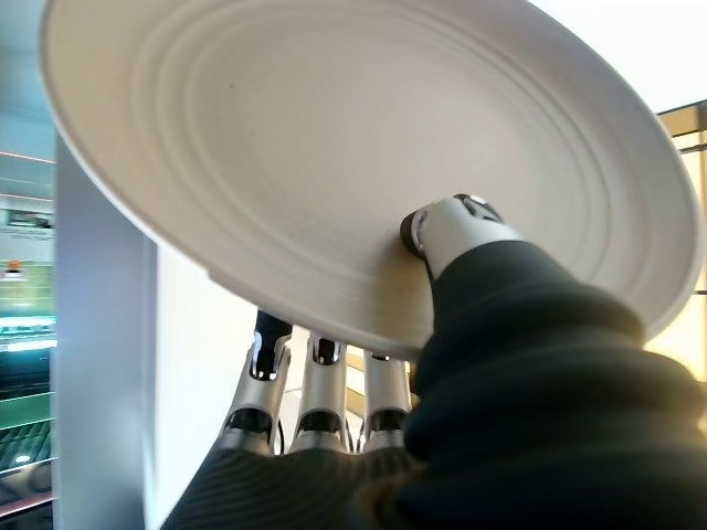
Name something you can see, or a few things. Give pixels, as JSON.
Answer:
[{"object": "white plate", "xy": [333, 166]}]

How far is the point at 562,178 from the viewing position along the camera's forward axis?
0.506ft

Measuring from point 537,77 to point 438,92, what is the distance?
0.051 metres

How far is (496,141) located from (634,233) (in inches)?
2.78

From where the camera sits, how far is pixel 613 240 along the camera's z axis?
13.6cm

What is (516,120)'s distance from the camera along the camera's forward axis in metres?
0.170

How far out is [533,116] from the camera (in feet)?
0.553

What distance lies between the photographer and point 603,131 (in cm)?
15.7

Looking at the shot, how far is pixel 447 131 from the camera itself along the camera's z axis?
0.164 meters

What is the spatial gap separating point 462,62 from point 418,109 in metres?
0.043

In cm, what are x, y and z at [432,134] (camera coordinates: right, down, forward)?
(3.8, -6.6, 16.1)

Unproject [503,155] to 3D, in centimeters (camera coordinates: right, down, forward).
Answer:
(7.2, -5.7, 16.3)

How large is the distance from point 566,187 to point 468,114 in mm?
58

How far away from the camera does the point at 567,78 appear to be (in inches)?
6.61

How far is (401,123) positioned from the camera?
0.159m
